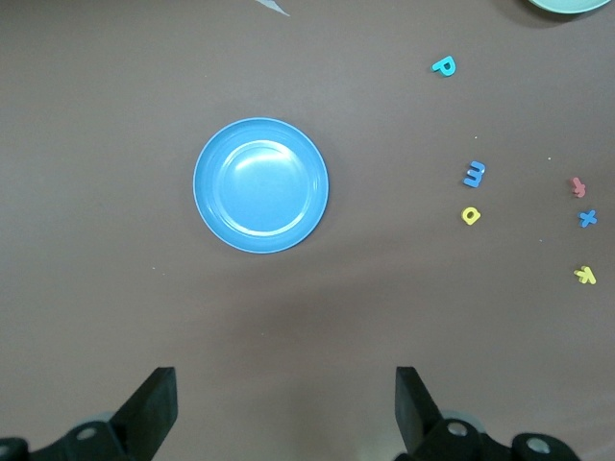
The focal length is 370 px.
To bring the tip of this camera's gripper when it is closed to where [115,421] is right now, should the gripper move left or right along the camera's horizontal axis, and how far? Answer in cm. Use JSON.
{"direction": "left", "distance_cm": 5.0}

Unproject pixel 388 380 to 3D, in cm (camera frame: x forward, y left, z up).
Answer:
(62.8, -13.2, -24.7)

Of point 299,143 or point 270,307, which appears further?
point 270,307

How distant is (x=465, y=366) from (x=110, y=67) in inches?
28.63

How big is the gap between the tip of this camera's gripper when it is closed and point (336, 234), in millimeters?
426

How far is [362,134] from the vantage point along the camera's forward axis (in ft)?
1.831

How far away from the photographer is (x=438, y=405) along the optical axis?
2.095 ft

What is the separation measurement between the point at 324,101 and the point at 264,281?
0.954 feet

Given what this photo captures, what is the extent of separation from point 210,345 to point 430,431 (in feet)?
1.809

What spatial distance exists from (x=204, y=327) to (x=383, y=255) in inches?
12.26

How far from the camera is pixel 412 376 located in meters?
0.138

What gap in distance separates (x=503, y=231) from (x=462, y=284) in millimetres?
105

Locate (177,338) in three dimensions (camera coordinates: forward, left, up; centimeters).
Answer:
(60.6, 21.7, -17.0)

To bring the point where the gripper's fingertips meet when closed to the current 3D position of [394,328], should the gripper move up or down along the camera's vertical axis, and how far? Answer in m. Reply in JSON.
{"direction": "down", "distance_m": 0.093}

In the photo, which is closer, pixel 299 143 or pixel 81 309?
pixel 299 143

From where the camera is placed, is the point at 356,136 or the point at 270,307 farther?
the point at 270,307

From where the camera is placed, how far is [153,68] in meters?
0.534

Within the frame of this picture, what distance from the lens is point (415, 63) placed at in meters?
0.542

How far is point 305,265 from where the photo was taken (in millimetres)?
590

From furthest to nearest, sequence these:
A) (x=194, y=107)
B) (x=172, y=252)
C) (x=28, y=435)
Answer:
(x=28, y=435) > (x=172, y=252) > (x=194, y=107)

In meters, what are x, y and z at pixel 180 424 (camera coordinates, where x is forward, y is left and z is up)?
(0.632, 0.223, -0.326)

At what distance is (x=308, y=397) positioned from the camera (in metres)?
0.629

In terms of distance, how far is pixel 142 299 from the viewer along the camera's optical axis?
59.3 cm

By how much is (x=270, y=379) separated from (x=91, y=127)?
1.584 feet

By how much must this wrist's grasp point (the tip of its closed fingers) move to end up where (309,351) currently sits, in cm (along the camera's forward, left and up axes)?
(45.1, -0.9, -13.0)

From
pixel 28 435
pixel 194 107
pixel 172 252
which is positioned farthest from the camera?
pixel 28 435

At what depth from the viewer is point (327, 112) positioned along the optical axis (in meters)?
0.551
